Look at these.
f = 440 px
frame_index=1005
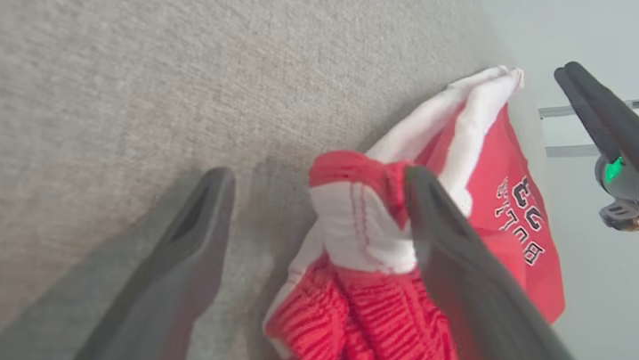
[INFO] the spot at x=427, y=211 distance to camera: 3.6 in
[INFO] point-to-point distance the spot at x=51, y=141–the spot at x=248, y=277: 2.8 in
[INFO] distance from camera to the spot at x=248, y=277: 5.5 in
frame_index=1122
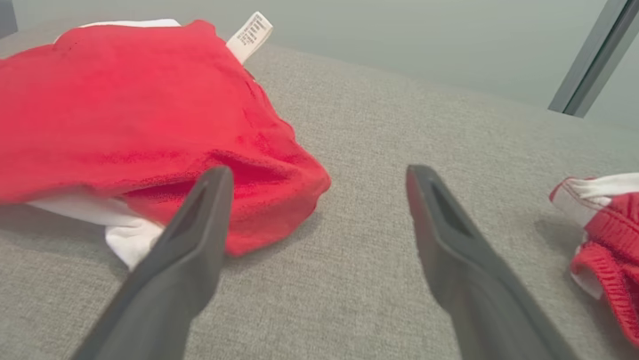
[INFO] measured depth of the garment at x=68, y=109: 9.0 in
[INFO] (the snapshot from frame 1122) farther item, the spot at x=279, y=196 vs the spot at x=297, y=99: the spot at x=297, y=99
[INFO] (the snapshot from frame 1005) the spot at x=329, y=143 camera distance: 7.2 in
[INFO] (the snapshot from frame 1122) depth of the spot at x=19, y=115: 9.0 in
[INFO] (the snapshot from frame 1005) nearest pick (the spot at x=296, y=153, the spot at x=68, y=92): the spot at x=68, y=92
